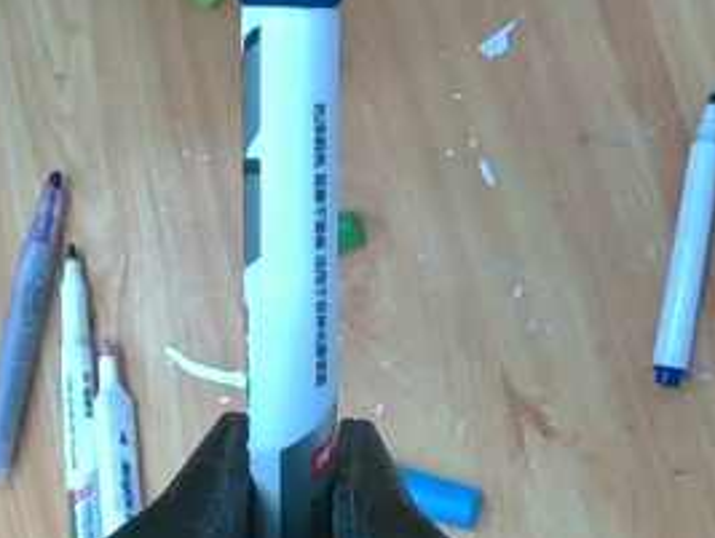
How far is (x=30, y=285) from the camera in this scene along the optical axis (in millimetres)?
341

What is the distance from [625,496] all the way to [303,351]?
0.212 metres

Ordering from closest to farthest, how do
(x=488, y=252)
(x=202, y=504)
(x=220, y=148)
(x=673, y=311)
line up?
1. (x=202, y=504)
2. (x=673, y=311)
3. (x=488, y=252)
4. (x=220, y=148)

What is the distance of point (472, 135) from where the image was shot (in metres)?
0.327

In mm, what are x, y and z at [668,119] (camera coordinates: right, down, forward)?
(93, -45, 315)

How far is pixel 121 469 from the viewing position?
32.4cm

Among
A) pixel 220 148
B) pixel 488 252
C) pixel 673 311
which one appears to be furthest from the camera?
pixel 220 148

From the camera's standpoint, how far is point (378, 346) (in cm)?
32.2

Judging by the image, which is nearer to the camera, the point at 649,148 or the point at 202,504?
the point at 202,504

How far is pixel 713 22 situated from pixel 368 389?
15.2 centimetres

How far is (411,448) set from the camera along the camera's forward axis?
12.37 inches

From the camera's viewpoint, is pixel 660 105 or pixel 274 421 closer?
pixel 274 421

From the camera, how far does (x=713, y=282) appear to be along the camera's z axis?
0.303 metres

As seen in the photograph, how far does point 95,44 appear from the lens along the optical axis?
1.188ft

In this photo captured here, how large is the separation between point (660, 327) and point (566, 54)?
0.294 ft

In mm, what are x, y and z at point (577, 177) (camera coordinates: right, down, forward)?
(66, -27, 317)

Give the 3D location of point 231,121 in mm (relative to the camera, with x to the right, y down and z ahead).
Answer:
(-41, -48, 346)

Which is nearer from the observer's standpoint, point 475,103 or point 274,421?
point 274,421

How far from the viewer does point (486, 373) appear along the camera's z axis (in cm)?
31.3

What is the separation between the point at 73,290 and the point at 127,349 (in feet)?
0.086

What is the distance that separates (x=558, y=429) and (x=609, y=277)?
48mm

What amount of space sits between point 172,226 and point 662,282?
15.6 centimetres

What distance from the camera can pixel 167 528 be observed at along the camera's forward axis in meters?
0.100
